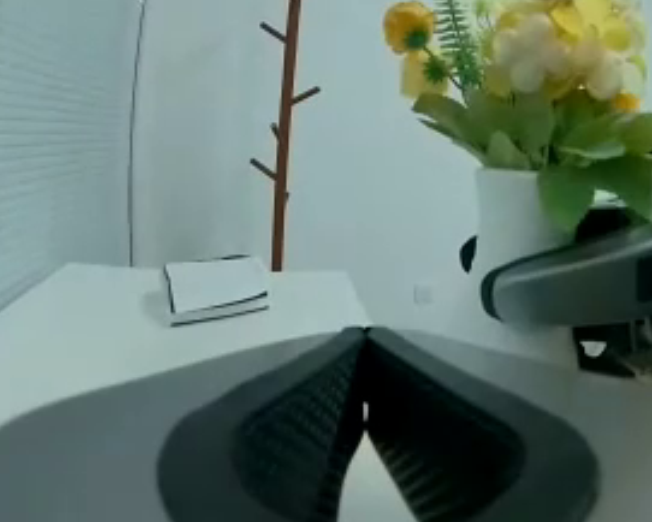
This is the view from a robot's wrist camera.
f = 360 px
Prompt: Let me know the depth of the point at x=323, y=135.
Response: 1.30m.

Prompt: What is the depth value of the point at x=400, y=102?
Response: 1.30m.

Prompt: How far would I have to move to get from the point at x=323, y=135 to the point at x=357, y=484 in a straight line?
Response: 1.18m.

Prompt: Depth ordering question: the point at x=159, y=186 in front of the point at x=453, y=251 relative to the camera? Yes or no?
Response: Yes.

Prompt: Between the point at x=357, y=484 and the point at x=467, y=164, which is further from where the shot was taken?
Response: The point at x=467, y=164.

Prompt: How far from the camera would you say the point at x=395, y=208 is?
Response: 1.44m.

